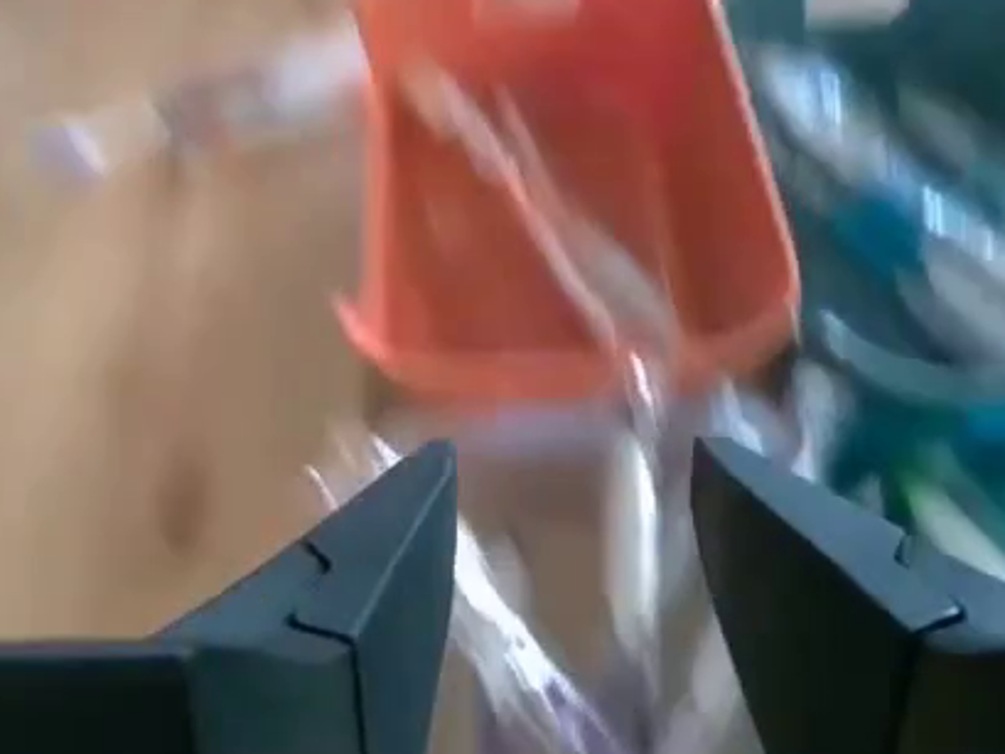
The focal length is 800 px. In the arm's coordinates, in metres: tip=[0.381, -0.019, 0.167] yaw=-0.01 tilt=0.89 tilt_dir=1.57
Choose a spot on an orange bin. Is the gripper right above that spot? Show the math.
Orange bin: at (571, 23)
Where the gripper would land: (550, 659)
Offset right in the picture: about 0.014 m
Offset up in the picture: about 0.266 m
Picture right, in the arm's axes = (cos(yaw), sin(yaw)) = (cos(-0.01), sin(-0.01)) = (1.000, -0.010)
Picture up, in the arm's axes = (-sin(yaw), cos(yaw)) = (0.010, 1.000)
Move = offset right * picture right + offset up * picture up = 0.014 * (1.000, -0.010) + 0.266 * (0.010, 1.000) = (0.017, 0.266) m
New position = tip + move = (0.381, -0.019) + (0.017, 0.266) = (0.398, 0.247) m
Distance to move = sqrt(0.017^2 + 0.266^2) = 0.267 m
Lined up (within 0.02 m)? 0.267 >= 0.02, so no
